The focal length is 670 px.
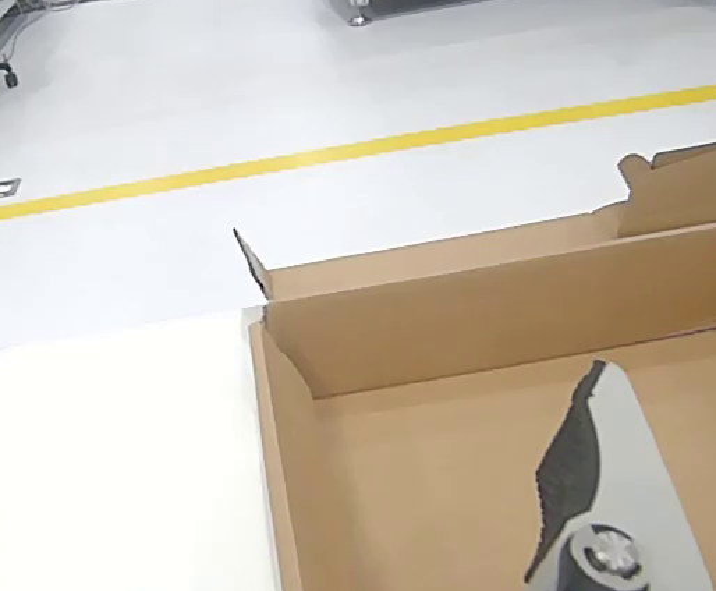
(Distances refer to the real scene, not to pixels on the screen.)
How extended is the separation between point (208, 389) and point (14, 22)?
4193 mm

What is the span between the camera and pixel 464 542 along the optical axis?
32.8 centimetres

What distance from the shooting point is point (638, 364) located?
0.421 metres

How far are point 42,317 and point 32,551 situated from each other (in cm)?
148.3

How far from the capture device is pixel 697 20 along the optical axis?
279.9cm

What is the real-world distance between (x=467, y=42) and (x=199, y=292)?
1713mm

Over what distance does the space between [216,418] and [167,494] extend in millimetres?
61

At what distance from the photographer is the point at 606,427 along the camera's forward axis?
0.112 metres

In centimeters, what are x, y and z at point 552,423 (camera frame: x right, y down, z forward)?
(10.6, 7.1, 38.8)

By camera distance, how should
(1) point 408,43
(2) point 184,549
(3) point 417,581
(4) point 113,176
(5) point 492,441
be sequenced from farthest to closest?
1. (1) point 408,43
2. (4) point 113,176
3. (5) point 492,441
4. (2) point 184,549
5. (3) point 417,581

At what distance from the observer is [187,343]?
0.468 meters

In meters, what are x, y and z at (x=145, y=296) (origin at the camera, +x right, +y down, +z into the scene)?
(-0.558, 0.000, 1.707)

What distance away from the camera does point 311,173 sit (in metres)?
2.118

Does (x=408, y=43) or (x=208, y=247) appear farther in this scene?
(x=408, y=43)

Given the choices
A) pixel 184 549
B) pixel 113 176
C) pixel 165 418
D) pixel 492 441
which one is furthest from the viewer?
pixel 113 176

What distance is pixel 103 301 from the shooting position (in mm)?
1698

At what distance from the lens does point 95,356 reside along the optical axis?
0.458 m

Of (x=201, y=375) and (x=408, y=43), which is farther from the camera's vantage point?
(x=408, y=43)

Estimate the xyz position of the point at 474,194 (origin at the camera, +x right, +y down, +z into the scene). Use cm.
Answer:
(32.0, -28.2, 197.3)

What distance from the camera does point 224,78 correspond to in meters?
2.766

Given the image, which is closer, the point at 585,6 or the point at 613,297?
the point at 613,297

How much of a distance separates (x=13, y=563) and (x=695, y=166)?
51.5cm

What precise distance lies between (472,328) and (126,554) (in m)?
0.238
